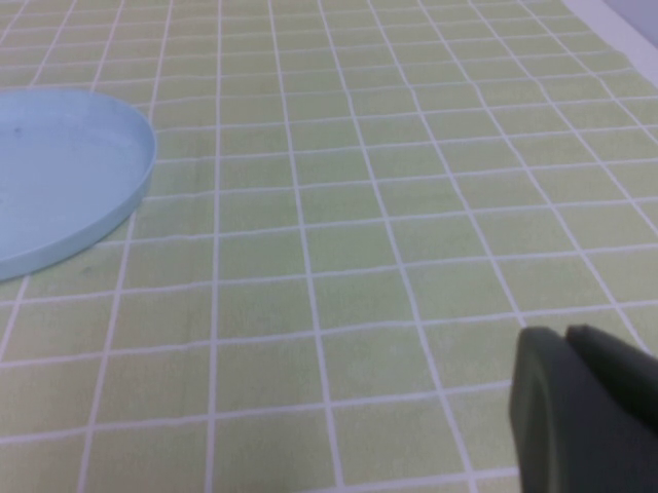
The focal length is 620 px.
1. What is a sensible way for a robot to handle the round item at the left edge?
Grip it gently by its rim and keep it level while lifting.
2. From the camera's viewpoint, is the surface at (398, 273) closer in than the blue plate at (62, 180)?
yes
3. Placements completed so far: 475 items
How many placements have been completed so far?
475 items
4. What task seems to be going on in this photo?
No clear task is visible, as the gripper is simply over the surface and isn't seen holding anything.
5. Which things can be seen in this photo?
A light blue plate, a green surface with a pale grid, and part of a dark gripper are in view.
